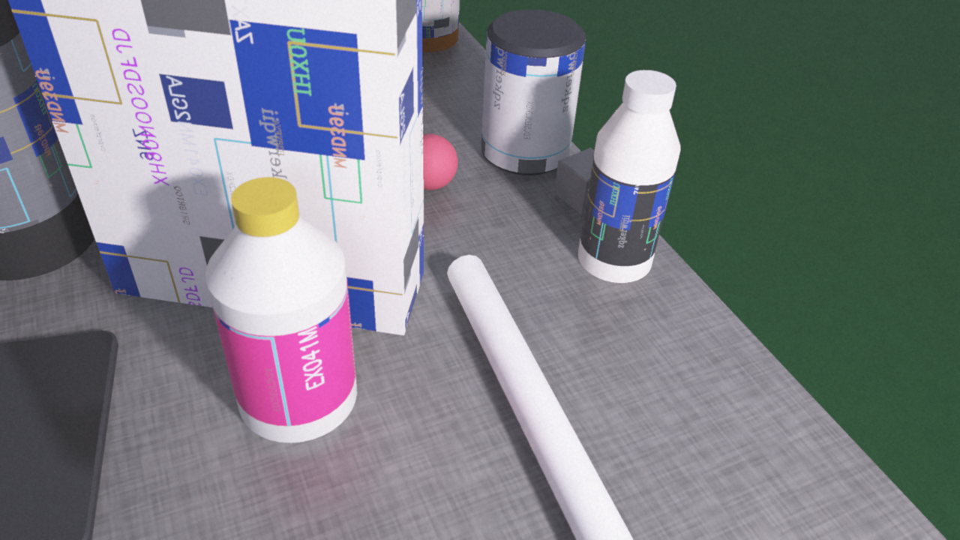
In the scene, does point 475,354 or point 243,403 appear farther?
point 475,354

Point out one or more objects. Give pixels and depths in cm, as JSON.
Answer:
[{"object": "ball", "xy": [438, 162], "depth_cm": 59.8}, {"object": "bottle", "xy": [631, 181], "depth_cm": 50.0}]

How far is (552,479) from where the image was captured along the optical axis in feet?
1.368

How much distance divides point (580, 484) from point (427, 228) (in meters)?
0.249

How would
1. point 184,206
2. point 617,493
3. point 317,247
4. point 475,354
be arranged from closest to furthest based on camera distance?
point 317,247, point 617,493, point 184,206, point 475,354

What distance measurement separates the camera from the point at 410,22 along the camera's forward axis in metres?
0.404

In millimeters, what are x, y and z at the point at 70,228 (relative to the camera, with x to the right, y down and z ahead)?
(-275, -28, 538)

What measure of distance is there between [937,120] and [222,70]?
9.067 feet

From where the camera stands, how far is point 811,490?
43.8 cm

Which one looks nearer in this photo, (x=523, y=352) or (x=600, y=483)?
(x=600, y=483)

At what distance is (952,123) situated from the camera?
2598 millimetres

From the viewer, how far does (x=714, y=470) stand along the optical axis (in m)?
0.445

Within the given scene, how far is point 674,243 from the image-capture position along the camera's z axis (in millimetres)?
2085

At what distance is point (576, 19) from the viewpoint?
10.016 feet

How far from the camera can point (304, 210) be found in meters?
0.454

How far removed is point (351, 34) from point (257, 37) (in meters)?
0.047

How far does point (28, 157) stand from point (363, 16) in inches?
10.15

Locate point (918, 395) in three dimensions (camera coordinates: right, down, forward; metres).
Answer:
(0.948, 0.272, 1.736)
